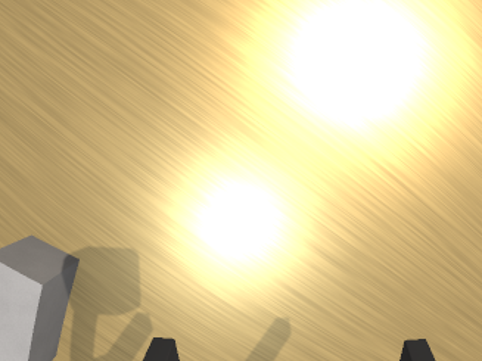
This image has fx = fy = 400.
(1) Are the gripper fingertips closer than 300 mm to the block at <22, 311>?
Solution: Yes
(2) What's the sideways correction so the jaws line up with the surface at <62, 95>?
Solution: For the surface at <62, 95>: 13.2 cm to the left.
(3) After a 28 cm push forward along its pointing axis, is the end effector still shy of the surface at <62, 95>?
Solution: No
